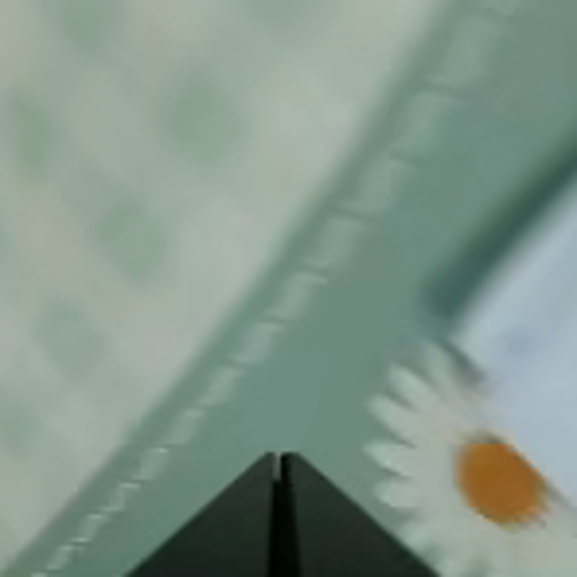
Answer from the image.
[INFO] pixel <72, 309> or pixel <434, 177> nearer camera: pixel <434, 177>
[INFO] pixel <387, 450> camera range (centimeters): 43.4
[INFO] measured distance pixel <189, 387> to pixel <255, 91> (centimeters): 15.9
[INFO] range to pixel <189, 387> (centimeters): 47.5
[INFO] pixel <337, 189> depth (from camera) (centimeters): 41.7
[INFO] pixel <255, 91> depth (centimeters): 42.2
